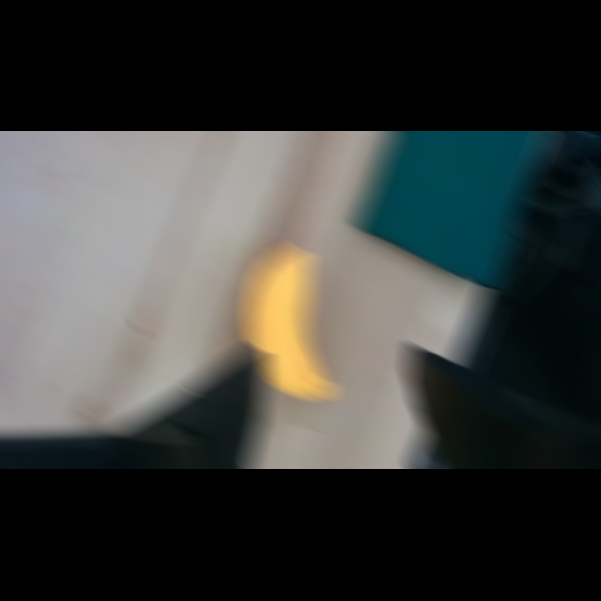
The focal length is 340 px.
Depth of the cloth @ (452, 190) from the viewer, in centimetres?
24.3
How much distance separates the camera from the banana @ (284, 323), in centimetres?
20.0
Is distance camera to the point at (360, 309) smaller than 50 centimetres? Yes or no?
yes
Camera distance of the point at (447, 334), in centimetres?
27.0
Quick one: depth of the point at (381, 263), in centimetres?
24.6
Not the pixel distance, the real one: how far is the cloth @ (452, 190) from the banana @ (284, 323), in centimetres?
16.0
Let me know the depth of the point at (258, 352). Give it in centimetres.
10.4
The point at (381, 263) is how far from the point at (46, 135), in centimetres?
21.3
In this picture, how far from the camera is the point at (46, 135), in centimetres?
18.1
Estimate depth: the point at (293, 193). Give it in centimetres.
22.1
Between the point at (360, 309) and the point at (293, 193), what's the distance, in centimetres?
9.4
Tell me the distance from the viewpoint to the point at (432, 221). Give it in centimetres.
24.1
